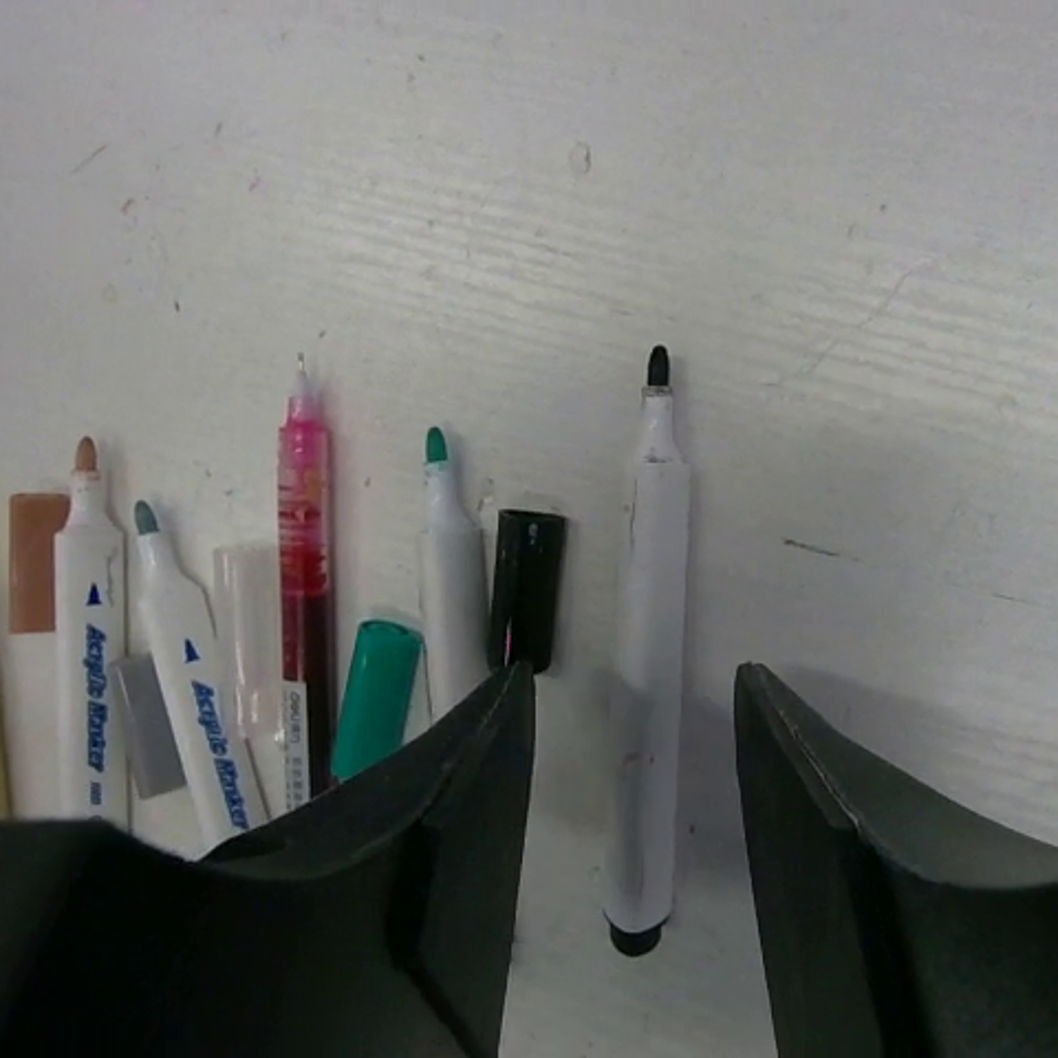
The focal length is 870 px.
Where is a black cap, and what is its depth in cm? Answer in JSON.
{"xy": [523, 587], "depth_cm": 16.5}
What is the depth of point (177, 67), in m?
0.176
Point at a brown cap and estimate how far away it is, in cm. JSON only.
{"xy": [38, 563], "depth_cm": 19.0}
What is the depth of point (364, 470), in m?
0.175
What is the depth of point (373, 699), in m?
0.172
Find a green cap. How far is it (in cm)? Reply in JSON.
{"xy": [375, 695], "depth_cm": 17.2}
